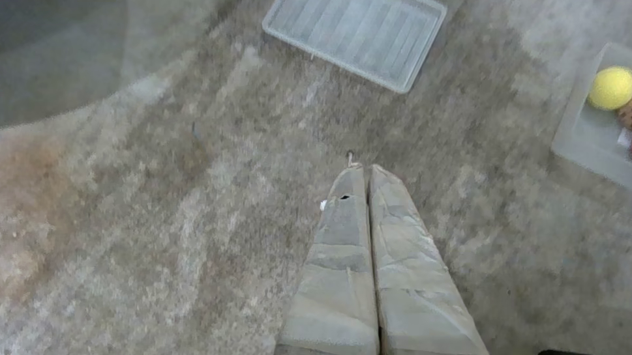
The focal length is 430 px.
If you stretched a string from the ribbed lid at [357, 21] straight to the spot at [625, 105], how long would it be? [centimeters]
Roughly 45.4 cm.
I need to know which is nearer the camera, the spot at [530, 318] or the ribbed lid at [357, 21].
The spot at [530, 318].
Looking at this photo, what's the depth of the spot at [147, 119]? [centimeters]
Roughly 68.8 cm.
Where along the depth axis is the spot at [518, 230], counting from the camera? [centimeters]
Roughly 64.9 cm.
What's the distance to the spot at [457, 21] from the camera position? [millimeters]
Roughly 744 mm.
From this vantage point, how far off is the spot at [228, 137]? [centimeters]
Roughly 68.1 cm.
